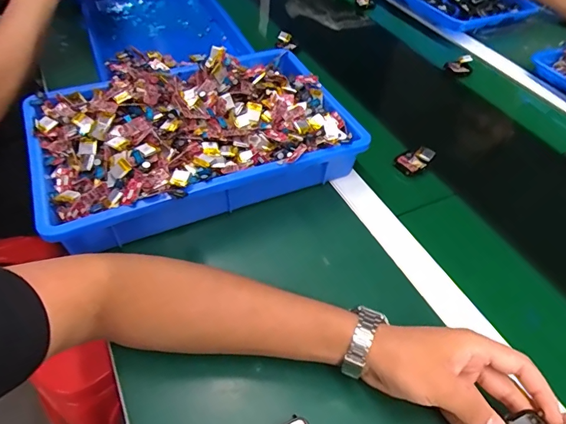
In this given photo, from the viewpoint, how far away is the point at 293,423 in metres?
0.337

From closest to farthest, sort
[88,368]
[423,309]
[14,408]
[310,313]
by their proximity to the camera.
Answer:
[310,313]
[423,309]
[88,368]
[14,408]

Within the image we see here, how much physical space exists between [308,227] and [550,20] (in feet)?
2.536

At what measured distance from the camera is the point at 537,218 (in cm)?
63.8

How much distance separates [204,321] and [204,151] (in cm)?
20.3

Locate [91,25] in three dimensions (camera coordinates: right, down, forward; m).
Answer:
(-0.370, -0.361, 0.809)

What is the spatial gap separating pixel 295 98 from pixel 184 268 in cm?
29.1

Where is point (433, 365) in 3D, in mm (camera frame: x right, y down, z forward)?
(111, 114, 310)

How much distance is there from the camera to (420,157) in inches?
21.98

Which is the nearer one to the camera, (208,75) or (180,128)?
(180,128)

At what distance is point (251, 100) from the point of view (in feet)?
1.732

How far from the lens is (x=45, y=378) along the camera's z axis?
2.087 ft

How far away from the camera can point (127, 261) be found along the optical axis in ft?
1.169

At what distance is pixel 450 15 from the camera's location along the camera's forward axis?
82.8 centimetres

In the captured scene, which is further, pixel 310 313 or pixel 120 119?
pixel 120 119

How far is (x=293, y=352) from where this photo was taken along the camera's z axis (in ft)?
1.144

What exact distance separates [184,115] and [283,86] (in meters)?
0.142

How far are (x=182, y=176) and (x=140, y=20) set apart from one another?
0.538 m

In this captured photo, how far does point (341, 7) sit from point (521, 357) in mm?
1075

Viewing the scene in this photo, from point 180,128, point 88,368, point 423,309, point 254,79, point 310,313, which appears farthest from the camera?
point 88,368

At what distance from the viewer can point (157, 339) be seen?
1.166 feet

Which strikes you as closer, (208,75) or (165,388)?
(165,388)

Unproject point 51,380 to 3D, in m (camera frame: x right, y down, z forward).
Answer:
(-0.353, 0.257, 0.640)
